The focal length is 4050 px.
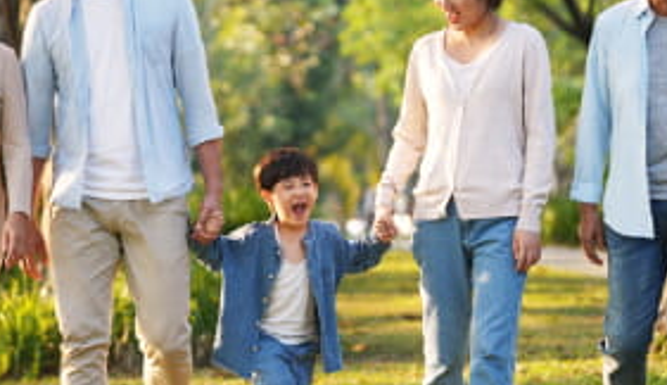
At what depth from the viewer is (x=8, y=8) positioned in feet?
91.3

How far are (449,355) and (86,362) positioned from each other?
4.01 ft

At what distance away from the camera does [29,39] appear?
13734 millimetres

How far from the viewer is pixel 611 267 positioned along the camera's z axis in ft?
44.6

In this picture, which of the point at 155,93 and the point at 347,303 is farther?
the point at 347,303

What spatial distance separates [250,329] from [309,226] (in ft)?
1.45

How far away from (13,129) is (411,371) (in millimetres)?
10391

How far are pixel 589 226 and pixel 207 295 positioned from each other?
1289 centimetres

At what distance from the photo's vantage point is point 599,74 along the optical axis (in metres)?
13.7

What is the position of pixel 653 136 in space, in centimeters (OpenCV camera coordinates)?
(106, -18, 1341)

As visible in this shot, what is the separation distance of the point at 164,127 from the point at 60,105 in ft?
1.31

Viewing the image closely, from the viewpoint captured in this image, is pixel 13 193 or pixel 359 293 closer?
pixel 13 193

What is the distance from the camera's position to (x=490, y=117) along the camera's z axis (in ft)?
43.6

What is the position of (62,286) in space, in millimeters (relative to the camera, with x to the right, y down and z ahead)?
(-895, 310, 13405)

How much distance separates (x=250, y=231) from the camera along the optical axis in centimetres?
1369

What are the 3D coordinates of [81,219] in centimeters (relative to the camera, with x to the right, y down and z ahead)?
(-83, 9, 1333)

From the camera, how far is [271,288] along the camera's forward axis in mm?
13643

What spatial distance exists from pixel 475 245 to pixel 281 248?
0.72 m

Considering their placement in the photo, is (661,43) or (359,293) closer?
(661,43)

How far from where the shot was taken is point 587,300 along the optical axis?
3374 centimetres

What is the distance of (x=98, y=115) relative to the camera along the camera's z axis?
527 inches
